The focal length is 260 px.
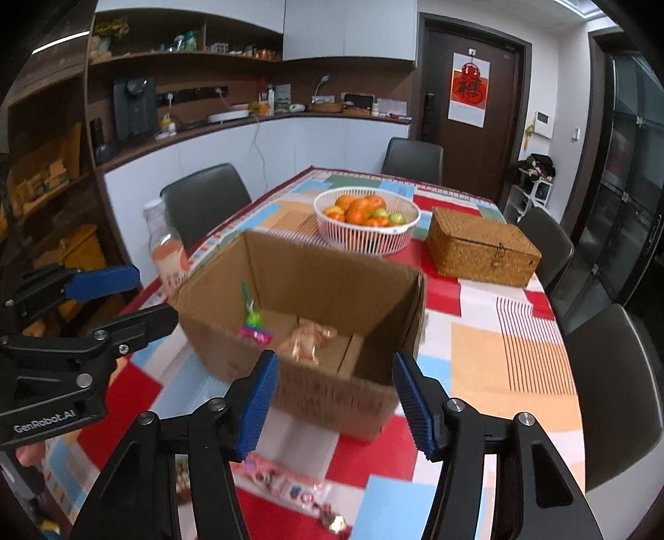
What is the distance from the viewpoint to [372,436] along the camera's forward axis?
0.23 m

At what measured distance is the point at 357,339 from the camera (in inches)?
14.04

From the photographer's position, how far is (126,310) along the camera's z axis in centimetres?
38.3

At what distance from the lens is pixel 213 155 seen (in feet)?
3.56

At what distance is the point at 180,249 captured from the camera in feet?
1.23

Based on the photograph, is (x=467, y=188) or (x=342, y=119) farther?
(x=467, y=188)

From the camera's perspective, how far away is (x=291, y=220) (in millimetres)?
675

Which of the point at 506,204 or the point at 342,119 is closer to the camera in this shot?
the point at 342,119

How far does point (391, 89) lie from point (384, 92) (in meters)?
0.07

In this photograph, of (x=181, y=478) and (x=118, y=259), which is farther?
(x=118, y=259)

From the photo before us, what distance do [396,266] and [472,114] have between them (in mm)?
2296

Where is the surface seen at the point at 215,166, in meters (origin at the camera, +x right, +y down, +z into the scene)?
(-0.473, -0.470, 0.849)

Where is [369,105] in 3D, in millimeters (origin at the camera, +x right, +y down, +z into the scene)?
(268, -1454, 1680)

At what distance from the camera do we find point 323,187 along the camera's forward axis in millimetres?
903

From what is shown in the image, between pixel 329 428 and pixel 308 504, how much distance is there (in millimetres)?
96

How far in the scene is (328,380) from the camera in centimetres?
17.1

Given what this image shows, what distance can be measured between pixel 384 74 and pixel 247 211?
70.76 inches

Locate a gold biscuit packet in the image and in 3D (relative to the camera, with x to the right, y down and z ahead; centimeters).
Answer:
(305, 342), at (-3.9, 7.3, 32.4)
